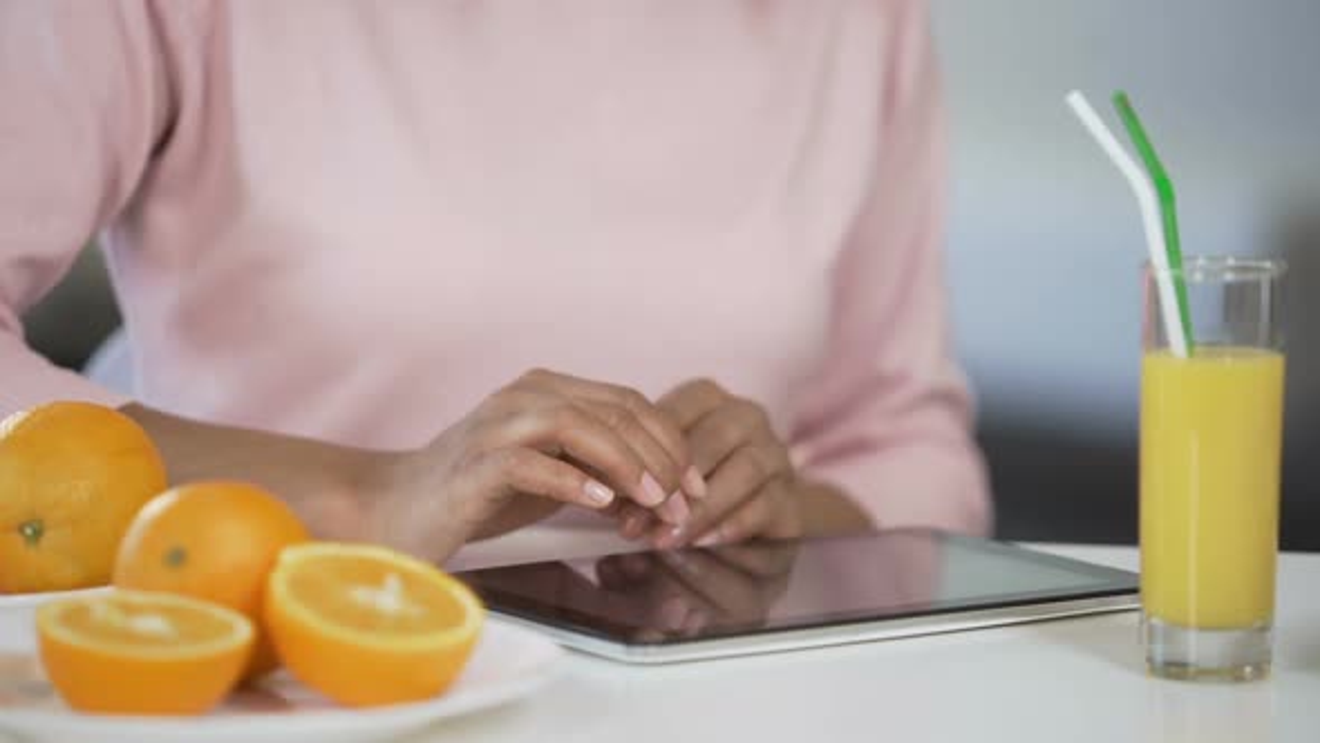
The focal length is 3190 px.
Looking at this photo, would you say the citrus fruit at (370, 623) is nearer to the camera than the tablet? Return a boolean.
true

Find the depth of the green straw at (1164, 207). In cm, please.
113.1cm

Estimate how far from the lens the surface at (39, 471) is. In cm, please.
120.4cm

